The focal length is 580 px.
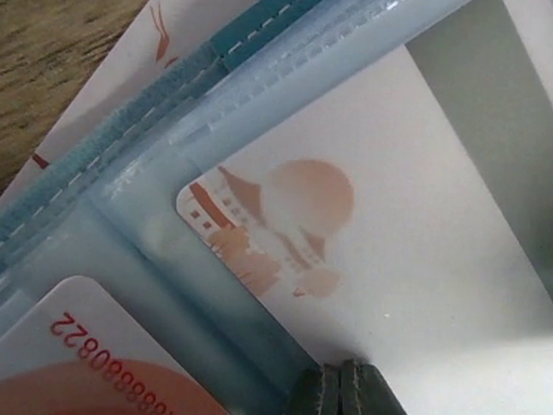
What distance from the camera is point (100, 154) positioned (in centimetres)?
7.8

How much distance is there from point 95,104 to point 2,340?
0.031 m

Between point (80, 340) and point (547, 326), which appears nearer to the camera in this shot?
point (80, 340)

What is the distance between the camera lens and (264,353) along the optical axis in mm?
88

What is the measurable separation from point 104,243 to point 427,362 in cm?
5.4

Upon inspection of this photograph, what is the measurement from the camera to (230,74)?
0.076m

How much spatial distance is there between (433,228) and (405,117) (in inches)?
0.70

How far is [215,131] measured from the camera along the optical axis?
2.88 inches

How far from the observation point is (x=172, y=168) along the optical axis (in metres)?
0.074

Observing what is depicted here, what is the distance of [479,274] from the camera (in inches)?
3.44

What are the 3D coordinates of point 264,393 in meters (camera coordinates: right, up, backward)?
(-0.002, -0.028, -0.088)

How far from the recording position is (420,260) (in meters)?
0.085

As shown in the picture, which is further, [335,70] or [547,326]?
[547,326]

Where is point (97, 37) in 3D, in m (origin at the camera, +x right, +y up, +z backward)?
(-0.023, 0.022, -0.078)

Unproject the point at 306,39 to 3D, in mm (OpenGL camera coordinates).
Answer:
(4, 21, -72)

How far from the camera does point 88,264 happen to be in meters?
0.073

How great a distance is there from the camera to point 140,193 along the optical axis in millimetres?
75

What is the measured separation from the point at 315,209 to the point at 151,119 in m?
0.025

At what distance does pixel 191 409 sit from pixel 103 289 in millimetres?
21
